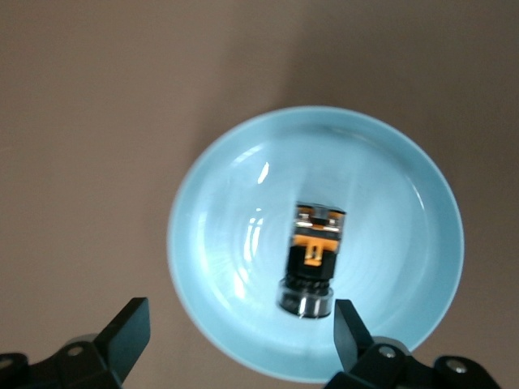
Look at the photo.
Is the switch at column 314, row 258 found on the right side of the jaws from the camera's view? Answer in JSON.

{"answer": true}

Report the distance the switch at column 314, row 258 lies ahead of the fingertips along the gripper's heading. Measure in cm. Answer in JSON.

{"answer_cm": 2.2}

